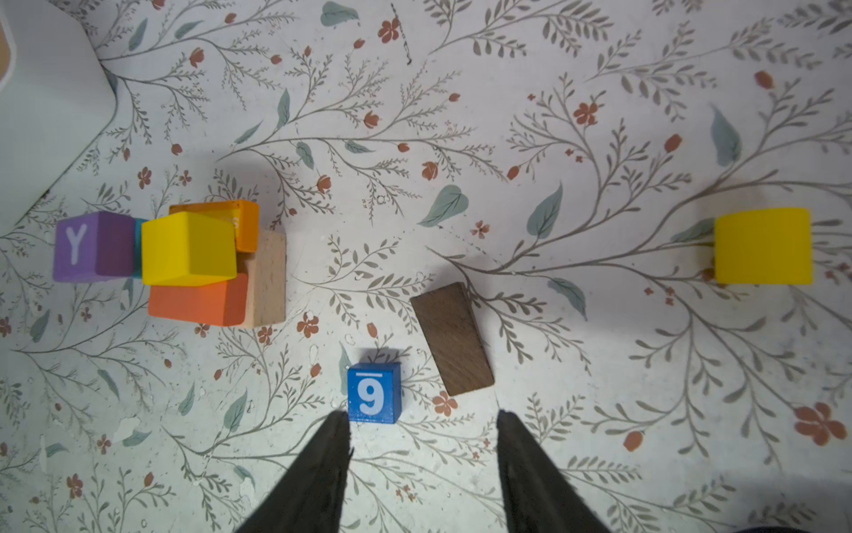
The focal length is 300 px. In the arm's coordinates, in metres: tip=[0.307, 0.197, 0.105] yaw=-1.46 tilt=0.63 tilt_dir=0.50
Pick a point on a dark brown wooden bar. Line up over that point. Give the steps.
Dark brown wooden bar: pixel (451, 339)
Going straight down, the gripper lands at: (458, 367)
Offset right in the picture: about -0.003 m
Offset up in the picture: about 0.015 m
Picture right, in the arm's axes = (cos(yaw), sin(yaw)) = (cos(-1.46), sin(-1.46)) = (0.111, -0.994)
Picture up, in the arm's axes = (-sin(yaw), cos(yaw)) = (0.994, 0.111)
Move = offset right * picture right + offset up * picture up = -0.003 * (0.111, -0.994) + 0.015 * (0.994, 0.111) = (0.015, 0.005) m
Target = tip + move = (0.307, 0.197) + (0.015, 0.005) = (0.322, 0.202) m
Distance to move = sqrt(0.015^2 + 0.005^2) = 0.016 m
Lined up to begin with (within 0.02 m)? 0.016 < 0.02, so yes
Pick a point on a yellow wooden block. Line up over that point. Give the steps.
Yellow wooden block: pixel (763, 244)
Going straight down, the gripper lands at: (458, 367)
Offset right in the picture: about 0.138 m
Offset up in the picture: about 0.058 m
Picture right, in the arm's axes = (cos(yaw), sin(yaw)) = (cos(-1.46), sin(-1.46)) = (0.111, -0.994)
Picture up, in the arm's axes = (-sin(yaw), cos(yaw)) = (0.994, 0.111)
Move = offset right * picture right + offset up * picture up = 0.138 * (0.111, -0.994) + 0.058 * (0.994, 0.111) = (0.073, -0.131) m
Target = tip + move = (0.307, 0.197) + (0.073, -0.131) = (0.380, 0.066) m
Distance to move = sqrt(0.073^2 + (-0.131)^2) = 0.150 m
Lined up to begin with (within 0.02 m)? 0.150 >= 0.02, so no
